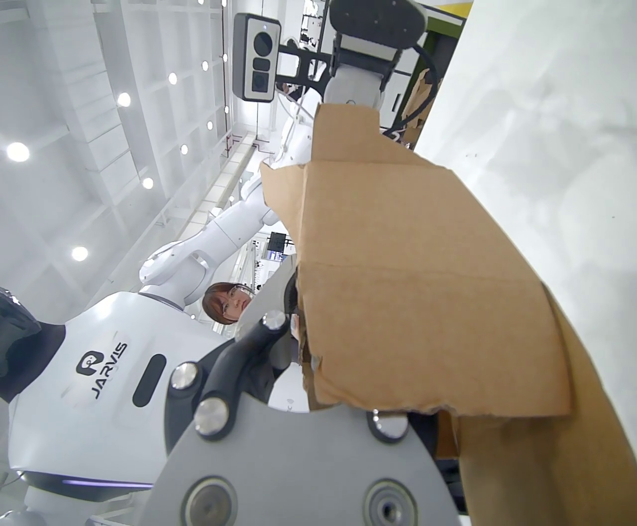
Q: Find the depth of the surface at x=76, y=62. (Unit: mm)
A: Maybe 2994mm.
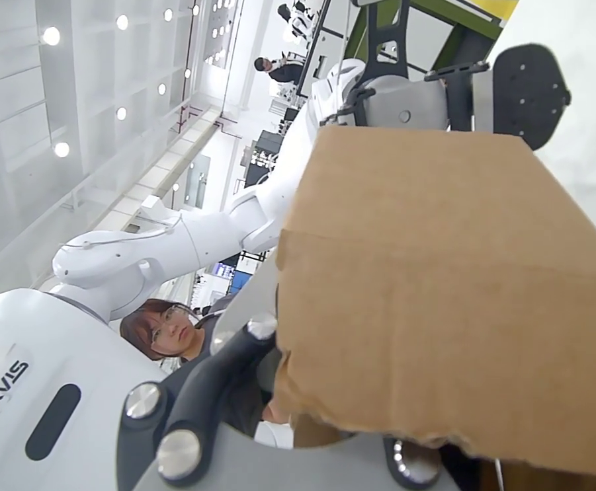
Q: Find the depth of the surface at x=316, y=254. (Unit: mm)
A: Maybe 69mm.
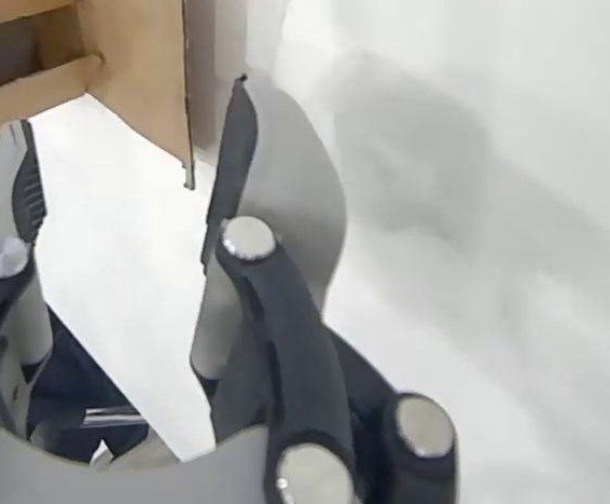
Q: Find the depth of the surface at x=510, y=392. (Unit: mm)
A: Maybe 135mm.
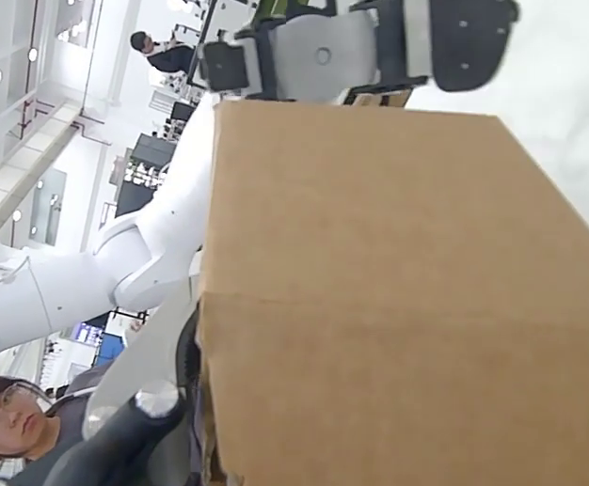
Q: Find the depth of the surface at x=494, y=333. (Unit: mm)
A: Maybe 81mm.
